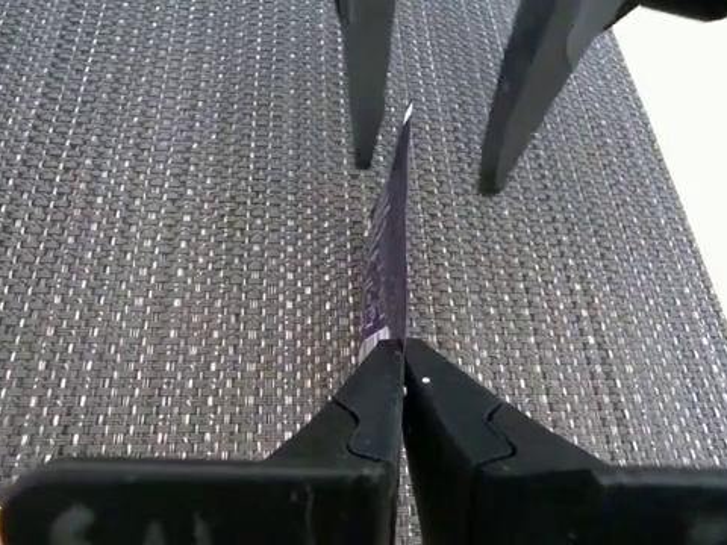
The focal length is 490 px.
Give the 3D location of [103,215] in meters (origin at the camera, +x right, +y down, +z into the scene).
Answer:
(-0.088, -0.019, 0.161)

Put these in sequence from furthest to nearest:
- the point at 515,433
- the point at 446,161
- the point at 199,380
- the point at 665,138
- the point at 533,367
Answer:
the point at 665,138 > the point at 446,161 > the point at 533,367 > the point at 199,380 > the point at 515,433

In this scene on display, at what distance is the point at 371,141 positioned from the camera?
0.448ft

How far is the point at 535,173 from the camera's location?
212 mm

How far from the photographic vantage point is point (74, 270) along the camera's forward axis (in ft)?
0.49

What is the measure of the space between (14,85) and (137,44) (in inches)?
1.93

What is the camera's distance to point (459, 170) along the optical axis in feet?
0.67

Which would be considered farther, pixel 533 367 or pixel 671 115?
pixel 671 115

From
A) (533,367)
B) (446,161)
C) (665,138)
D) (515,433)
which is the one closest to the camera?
(515,433)

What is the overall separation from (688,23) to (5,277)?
35.8 cm

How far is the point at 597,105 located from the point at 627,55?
0.05 meters

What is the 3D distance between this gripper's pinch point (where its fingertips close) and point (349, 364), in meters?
0.05

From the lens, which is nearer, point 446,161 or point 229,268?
point 229,268

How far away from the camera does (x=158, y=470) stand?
0.03m

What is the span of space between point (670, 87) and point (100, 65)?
0.890 ft

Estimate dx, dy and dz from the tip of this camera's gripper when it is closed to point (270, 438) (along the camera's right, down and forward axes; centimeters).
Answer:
(-3.2, 2.9, 3.3)

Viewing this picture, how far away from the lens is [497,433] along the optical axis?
6.5 cm

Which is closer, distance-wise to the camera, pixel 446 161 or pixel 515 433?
pixel 515 433

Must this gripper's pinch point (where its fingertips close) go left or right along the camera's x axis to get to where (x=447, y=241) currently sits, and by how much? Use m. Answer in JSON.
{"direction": "right", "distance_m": 0.026}

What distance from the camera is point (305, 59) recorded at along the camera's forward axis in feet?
0.70

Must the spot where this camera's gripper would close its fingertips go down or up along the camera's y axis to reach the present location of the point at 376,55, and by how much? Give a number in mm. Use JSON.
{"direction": "up", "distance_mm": 78}

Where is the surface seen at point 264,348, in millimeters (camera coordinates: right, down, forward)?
(-32, 24, 153)

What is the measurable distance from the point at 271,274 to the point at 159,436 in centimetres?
6.1

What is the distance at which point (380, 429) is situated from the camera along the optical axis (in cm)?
6.5

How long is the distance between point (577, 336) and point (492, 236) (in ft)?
0.16

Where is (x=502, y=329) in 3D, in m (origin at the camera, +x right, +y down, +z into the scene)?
(0.049, 0.020, 0.175)

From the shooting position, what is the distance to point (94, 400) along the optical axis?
0.446ft
